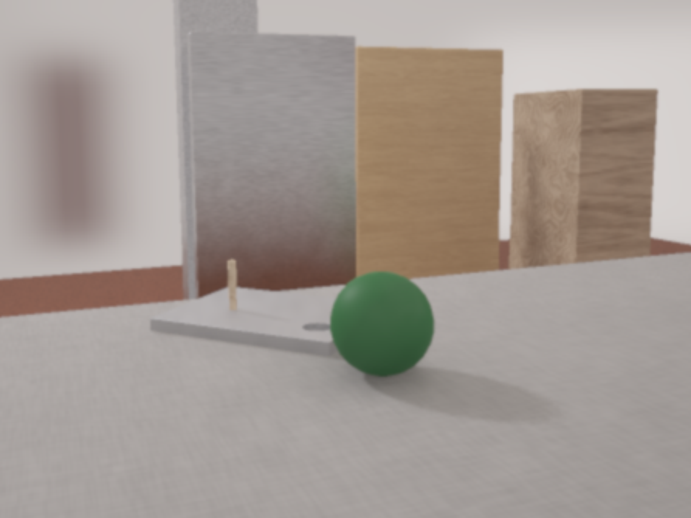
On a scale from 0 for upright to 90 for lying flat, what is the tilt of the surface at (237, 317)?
89 deg
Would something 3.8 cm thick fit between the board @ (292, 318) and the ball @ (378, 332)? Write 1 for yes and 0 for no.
0
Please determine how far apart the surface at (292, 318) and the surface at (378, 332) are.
14.2 cm
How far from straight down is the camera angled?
79 deg
